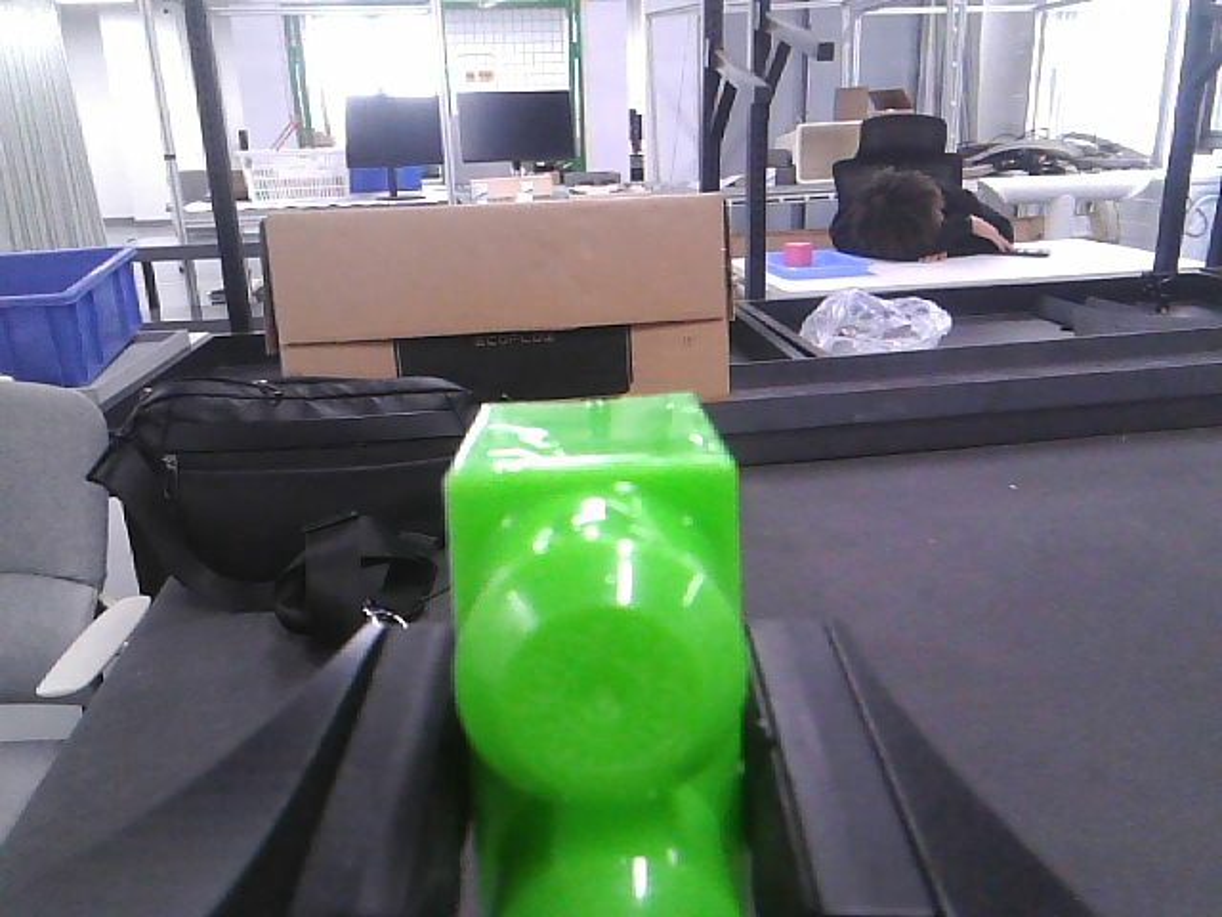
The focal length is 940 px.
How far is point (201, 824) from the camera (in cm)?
7.1
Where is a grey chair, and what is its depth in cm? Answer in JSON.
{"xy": [48, 554], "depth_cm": 112.8}
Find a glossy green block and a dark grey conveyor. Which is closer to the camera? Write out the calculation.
Glossy green block: at (596, 650), depth ~ 8.1 cm
Dark grey conveyor: at (1012, 612), depth ~ 70.2 cm
Compare the depths: 8.1 < 70.2
Closer to the camera: glossy green block
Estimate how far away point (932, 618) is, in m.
0.700
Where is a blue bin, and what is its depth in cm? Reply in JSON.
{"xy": [62, 312], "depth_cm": 139.8}
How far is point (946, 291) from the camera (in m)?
2.057
